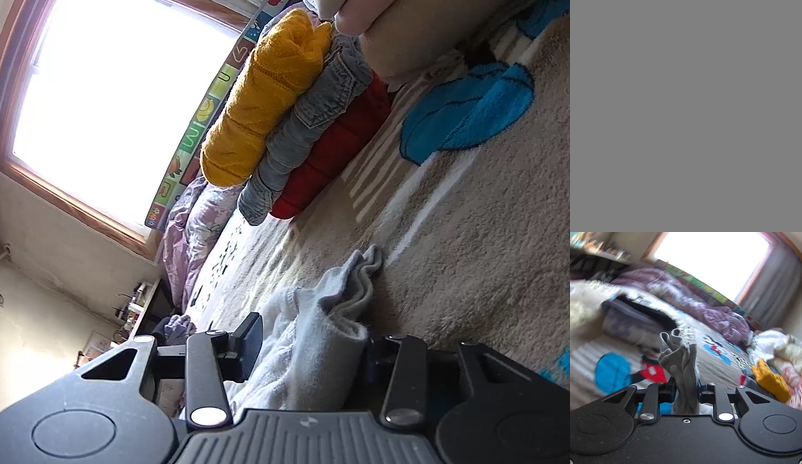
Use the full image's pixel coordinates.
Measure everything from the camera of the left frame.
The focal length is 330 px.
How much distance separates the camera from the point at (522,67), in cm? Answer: about 11.5 cm
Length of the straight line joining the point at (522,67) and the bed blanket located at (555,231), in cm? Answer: about 9.3 cm
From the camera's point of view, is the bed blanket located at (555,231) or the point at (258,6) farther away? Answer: the point at (258,6)
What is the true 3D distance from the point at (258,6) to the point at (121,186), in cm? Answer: about 130.4 cm
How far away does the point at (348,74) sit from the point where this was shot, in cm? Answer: about 24.9 cm
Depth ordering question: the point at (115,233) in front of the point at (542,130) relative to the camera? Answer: nope
